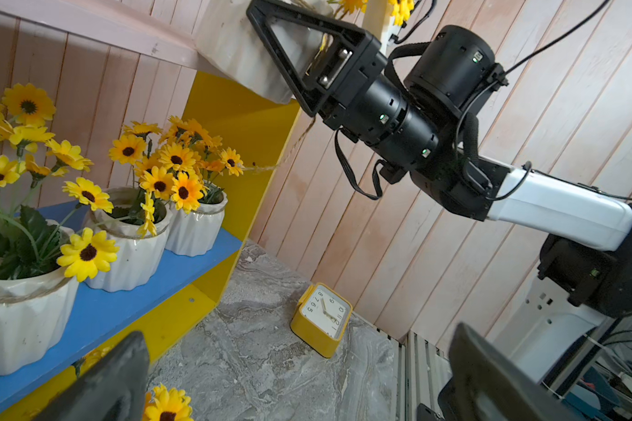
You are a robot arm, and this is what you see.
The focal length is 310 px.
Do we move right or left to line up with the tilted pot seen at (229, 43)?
Should be left.
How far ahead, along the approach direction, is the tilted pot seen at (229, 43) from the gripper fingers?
15.6 centimeters.
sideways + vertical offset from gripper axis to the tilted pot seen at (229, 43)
The gripper should go 4.7 centimeters to the left and 6.4 centimeters up.
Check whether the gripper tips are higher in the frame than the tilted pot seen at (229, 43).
No.
